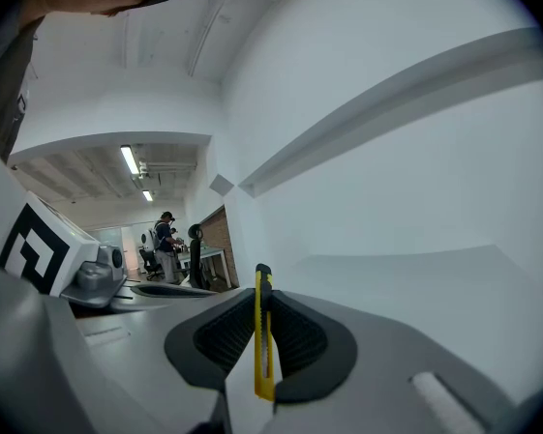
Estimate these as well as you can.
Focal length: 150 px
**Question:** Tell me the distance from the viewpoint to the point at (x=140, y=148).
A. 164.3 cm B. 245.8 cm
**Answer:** B

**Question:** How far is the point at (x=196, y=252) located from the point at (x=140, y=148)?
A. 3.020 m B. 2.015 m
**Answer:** A

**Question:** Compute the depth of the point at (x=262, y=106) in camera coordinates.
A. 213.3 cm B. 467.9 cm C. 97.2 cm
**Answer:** C

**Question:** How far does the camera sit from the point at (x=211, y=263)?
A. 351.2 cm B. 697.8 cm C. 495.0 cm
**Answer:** A

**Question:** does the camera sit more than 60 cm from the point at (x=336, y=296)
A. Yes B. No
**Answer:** B

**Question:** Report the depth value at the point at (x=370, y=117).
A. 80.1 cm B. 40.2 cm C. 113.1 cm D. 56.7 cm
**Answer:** D

